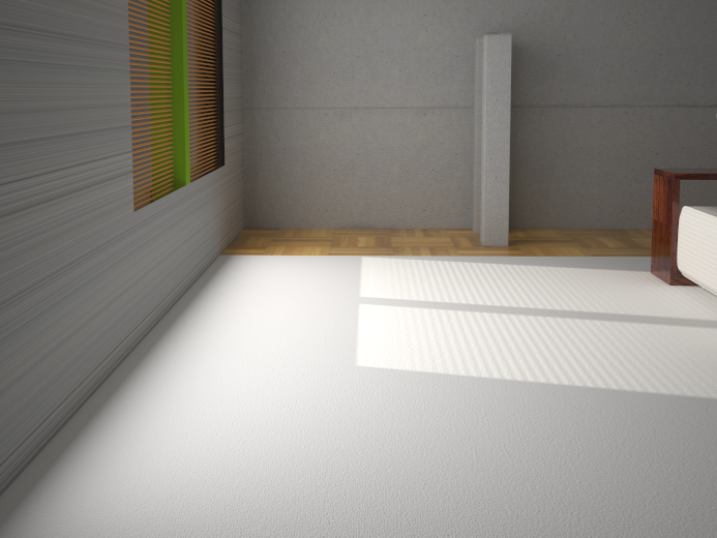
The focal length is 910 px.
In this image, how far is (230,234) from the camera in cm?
747

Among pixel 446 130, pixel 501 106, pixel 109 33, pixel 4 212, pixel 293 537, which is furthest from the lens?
pixel 446 130

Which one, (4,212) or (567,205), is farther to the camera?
(567,205)

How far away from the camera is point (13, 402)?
295cm

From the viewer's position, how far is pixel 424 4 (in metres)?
7.93

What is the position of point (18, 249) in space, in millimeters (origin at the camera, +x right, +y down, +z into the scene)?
(-1111, -62, 2947)

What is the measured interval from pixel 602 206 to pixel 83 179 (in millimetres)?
5696

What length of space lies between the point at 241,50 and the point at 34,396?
5.41 m

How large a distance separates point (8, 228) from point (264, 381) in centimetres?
147

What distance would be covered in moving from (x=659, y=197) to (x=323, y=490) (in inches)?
156

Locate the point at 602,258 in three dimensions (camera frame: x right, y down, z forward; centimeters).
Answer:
(181, -9, 688)

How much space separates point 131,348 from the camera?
442 cm

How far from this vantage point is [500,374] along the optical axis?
4119mm

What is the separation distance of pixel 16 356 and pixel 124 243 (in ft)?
4.41

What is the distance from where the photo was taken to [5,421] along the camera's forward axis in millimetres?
2891

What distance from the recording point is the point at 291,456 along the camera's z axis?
10.5 feet

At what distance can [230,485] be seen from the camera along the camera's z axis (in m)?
2.96

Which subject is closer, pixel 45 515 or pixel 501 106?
pixel 45 515

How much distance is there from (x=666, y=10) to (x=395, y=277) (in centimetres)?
378

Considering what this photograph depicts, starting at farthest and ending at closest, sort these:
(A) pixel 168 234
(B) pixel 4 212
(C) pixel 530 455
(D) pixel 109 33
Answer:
(A) pixel 168 234 > (D) pixel 109 33 > (C) pixel 530 455 > (B) pixel 4 212

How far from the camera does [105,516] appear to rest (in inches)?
108

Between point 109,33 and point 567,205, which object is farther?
point 567,205

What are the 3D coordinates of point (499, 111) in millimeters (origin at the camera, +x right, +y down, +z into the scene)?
(1106, -1241, 7162)
